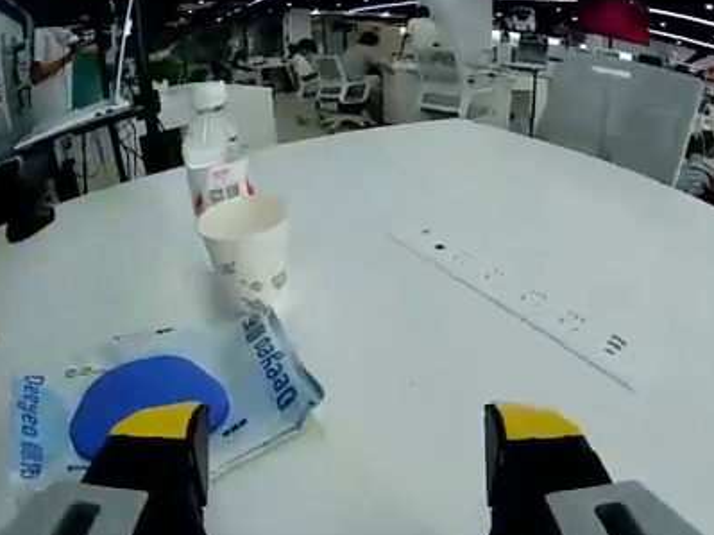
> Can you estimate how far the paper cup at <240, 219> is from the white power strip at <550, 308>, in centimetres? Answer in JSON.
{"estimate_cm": 28.0}
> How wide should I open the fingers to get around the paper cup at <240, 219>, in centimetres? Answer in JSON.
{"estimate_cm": 5.8}
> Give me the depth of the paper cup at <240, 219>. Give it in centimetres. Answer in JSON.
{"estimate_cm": 31.0}
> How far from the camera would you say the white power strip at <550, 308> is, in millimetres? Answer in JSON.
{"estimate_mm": 295}
